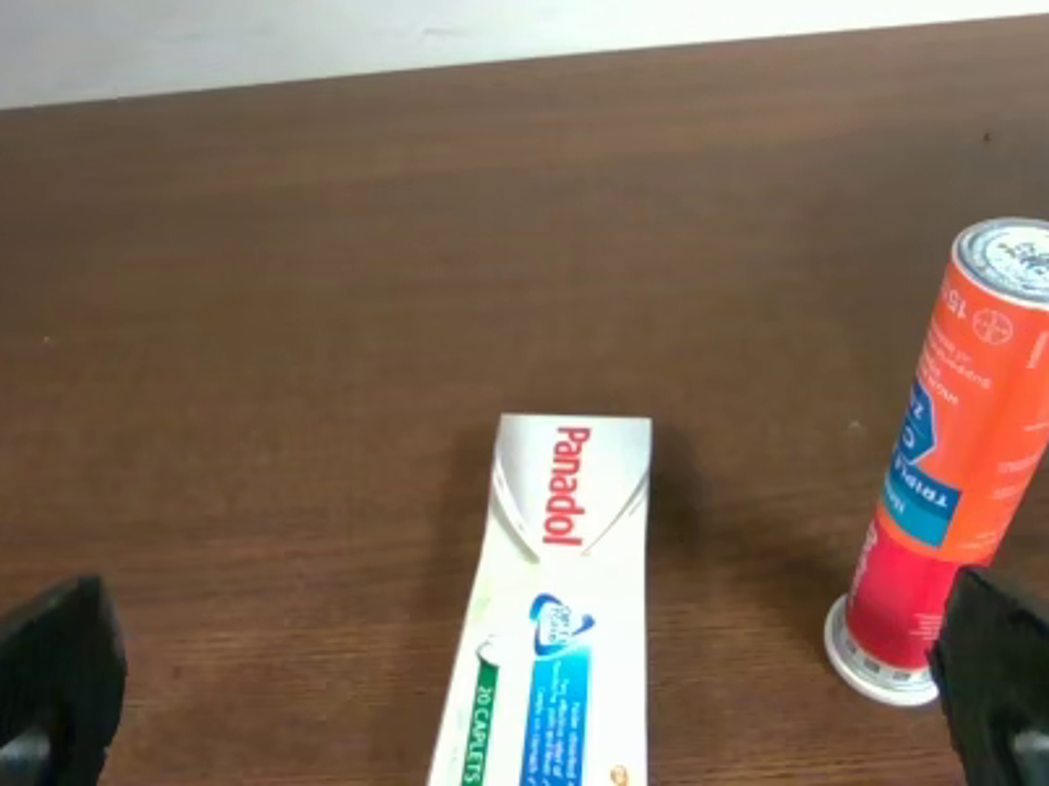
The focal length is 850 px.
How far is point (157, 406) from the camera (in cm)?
34.3
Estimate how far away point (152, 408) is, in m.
0.342
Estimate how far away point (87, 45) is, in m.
0.575
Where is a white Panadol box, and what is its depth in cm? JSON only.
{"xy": [544, 711], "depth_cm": 20.4}
